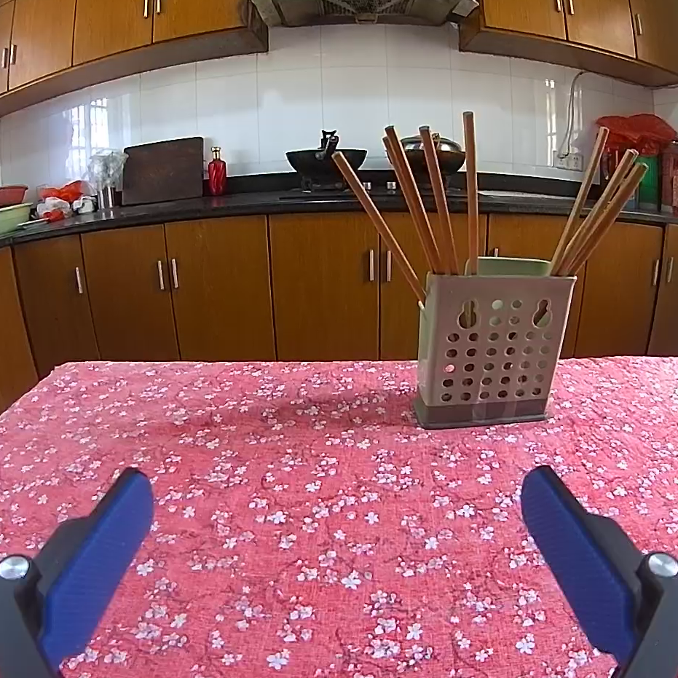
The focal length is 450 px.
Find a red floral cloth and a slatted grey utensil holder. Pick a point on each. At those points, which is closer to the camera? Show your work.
Red floral cloth: pixel (339, 615), depth ~ 22.1 cm
Slatted grey utensil holder: pixel (489, 332), depth ~ 37.0 cm
Compare the depths: 22.1 < 37.0
Answer: red floral cloth
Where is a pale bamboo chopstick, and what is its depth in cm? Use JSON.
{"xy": [561, 247], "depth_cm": 33.8}
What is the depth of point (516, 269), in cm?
40.0
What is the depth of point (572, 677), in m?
0.162
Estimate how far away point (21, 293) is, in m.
1.612
